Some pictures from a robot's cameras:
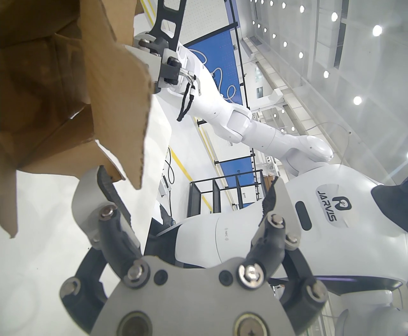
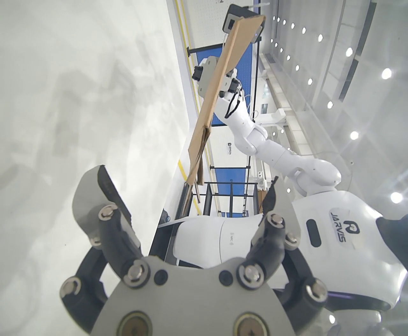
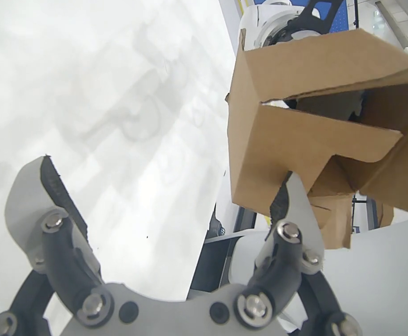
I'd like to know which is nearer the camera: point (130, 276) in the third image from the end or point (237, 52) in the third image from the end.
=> Point (130, 276) in the third image from the end is closest.
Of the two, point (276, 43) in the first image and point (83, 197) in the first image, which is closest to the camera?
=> Point (83, 197) in the first image is nearer the lens.
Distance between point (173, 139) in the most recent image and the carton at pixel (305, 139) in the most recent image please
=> Close to 0.27 m.
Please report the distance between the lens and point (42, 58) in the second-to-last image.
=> Point (42, 58) in the second-to-last image sits about 0.15 m away.
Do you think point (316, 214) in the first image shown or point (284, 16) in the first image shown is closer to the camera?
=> The closer one is point (316, 214) in the first image shown.
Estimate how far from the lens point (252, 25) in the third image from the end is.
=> 5.39 m, roughly.
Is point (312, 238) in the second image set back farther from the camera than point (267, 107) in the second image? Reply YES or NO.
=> NO.
